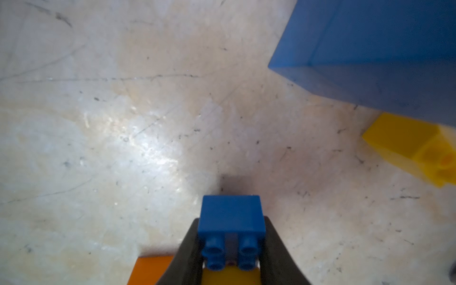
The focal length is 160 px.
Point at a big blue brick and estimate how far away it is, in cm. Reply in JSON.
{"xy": [231, 229], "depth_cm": 7.5}
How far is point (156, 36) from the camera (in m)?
0.073
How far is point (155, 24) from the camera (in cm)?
7.2
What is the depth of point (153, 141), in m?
0.090
